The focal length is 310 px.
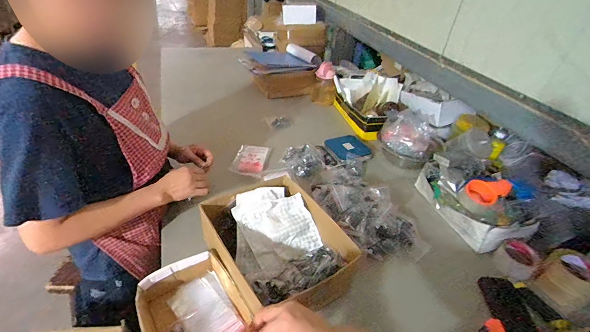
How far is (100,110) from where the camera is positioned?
2.116ft

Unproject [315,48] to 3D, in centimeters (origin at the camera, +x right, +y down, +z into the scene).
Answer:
(13.3, -76.4, 201.1)

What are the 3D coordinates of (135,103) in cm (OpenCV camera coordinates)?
(-39.8, -15.5, 77.3)

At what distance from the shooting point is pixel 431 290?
75.4 centimetres

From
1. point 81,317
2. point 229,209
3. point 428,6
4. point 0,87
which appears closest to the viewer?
point 0,87

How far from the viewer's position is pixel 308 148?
112.0 cm

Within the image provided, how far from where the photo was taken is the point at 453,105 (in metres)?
1.231

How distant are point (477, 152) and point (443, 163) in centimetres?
26.0

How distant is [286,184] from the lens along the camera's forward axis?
86.5 cm

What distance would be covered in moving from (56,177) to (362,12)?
169.7cm

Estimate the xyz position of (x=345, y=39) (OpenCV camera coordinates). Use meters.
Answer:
(0.317, -0.789, 1.932)

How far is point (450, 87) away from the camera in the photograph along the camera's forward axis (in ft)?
4.269

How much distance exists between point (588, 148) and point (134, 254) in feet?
4.075

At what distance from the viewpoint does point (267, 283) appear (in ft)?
2.148

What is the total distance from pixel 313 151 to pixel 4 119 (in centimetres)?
83.3

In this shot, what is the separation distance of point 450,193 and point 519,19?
47.0 cm

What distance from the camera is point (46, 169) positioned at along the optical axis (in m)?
0.589

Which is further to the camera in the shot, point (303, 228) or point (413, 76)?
point (413, 76)

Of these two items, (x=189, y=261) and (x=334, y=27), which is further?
(x=334, y=27)

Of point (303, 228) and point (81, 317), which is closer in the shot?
point (303, 228)

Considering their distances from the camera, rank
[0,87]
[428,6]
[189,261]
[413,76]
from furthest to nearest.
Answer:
[413,76], [428,6], [189,261], [0,87]

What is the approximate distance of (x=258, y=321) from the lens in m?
0.434

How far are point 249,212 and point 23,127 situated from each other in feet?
1.545
